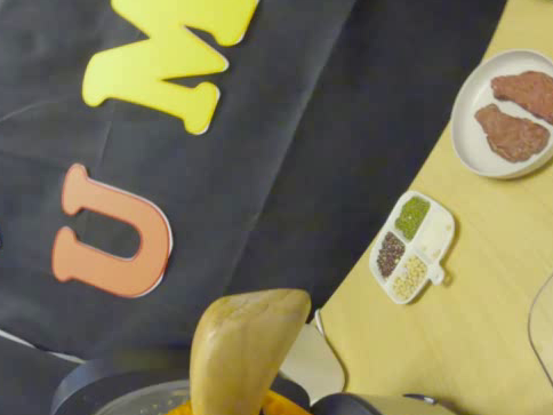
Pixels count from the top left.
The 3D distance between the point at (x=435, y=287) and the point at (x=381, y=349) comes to 15.5 cm.
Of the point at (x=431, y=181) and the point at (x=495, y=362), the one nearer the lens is the point at (x=495, y=362).
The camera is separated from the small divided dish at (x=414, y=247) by 56.2 cm.
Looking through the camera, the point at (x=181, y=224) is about 76.4 cm away.
